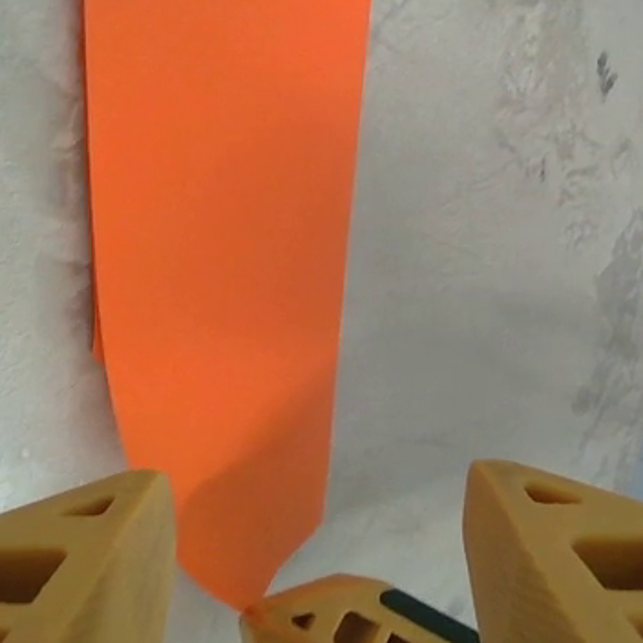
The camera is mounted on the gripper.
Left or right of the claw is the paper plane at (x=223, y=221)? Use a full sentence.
The paper plane at (x=223, y=221) lies to the gripper's left.

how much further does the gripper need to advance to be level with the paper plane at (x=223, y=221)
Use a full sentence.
The approach-axis offset between the TCP and the paper plane at (x=223, y=221) is 0.109 meters.

